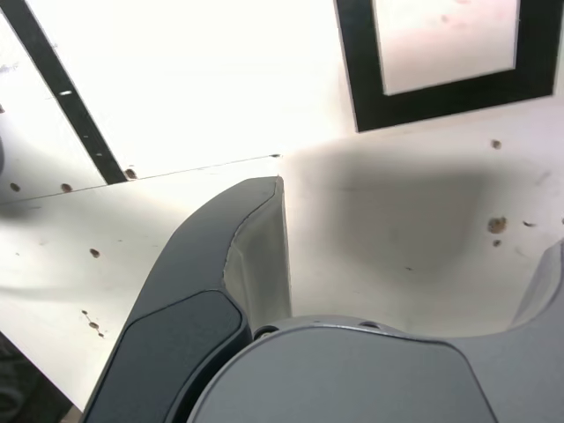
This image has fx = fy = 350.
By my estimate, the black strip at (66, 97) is 0.227 metres from the camera.
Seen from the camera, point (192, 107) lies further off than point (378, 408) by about 0.163 metres.
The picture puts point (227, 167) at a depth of 0.232 metres.
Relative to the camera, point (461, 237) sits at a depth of 0.226 metres.
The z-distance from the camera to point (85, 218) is 0.287 metres.
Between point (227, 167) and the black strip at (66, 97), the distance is 0.117 metres.
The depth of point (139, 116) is 0.224 metres.
